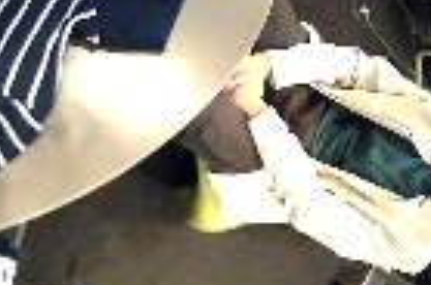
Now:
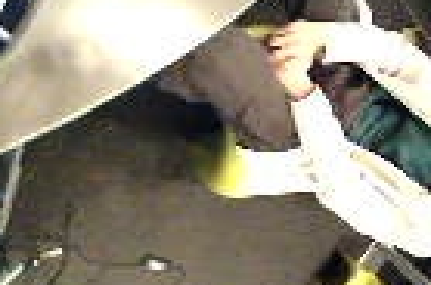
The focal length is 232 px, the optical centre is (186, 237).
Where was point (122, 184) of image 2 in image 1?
[118, 233]
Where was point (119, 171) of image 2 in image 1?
[119, 223]
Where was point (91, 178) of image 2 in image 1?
[93, 229]
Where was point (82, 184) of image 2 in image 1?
[84, 235]
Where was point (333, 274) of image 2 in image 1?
out of view
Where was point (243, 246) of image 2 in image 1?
out of view
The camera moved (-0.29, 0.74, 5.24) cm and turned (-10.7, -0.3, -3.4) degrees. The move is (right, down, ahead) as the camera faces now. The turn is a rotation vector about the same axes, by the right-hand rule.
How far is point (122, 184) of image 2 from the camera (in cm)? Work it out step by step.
In image 1: (118, 233)
Lens distortion: small
Without the rotation = (118, 233) rotated by (10.7, 0.3, 3.4) degrees = (119, 185)
Shift in x = 119 - 122 = -3 px, too small to triangulate
Depth ≈ 104.0 cm
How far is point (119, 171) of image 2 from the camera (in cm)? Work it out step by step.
In image 1: (119, 223)
Lens distortion: small
Without the rotation = (119, 223) rotated by (10.7, 0.3, 3.4) degrees = (121, 174)
Shift in y = 174 - 171 = 3 px, too small to triangulate
Depth ≈ 100.0 cm
